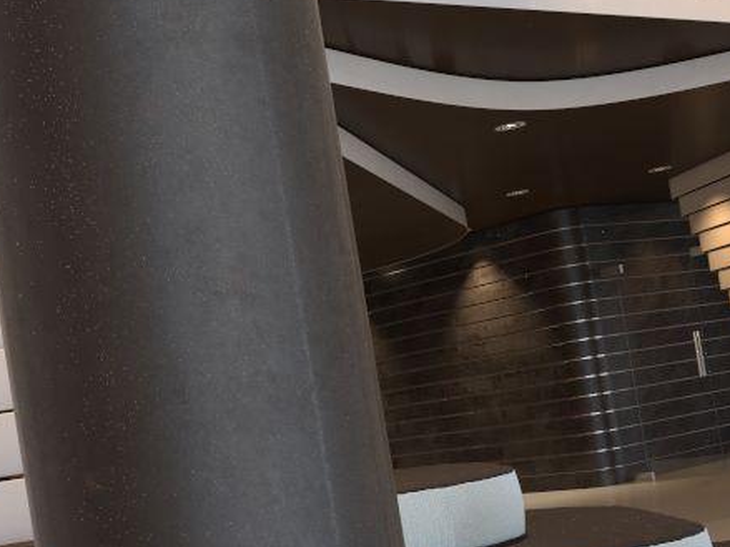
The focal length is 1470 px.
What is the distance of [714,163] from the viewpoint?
12.8 meters

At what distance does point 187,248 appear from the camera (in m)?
1.33

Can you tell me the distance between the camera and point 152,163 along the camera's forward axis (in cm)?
134

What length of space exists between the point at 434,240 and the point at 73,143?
1236 centimetres

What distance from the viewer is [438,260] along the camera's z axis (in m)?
15.6

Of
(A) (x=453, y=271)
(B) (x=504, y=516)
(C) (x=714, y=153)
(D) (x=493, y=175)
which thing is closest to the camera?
(B) (x=504, y=516)

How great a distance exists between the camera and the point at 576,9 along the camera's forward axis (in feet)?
24.7

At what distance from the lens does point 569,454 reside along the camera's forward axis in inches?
567

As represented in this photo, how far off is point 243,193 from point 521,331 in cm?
1353

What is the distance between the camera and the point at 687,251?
45.0 feet

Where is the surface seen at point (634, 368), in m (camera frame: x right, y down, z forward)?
(2.55, 0.92, 14.26)

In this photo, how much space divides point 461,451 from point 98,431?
14.3 m

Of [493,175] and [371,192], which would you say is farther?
[493,175]

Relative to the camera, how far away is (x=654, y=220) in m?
14.0

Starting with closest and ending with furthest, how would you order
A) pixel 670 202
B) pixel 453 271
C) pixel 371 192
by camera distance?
pixel 371 192, pixel 670 202, pixel 453 271

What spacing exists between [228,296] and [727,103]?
911cm

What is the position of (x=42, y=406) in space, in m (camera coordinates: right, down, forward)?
(-0.31, 0.13, 1.37)

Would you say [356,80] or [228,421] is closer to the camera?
[228,421]

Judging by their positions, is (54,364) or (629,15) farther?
(629,15)

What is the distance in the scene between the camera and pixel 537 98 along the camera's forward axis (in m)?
9.00

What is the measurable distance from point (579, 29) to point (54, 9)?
6.80 meters

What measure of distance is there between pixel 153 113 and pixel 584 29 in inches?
269

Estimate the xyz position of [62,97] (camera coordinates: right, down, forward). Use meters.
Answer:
(-0.28, -0.16, 1.35)
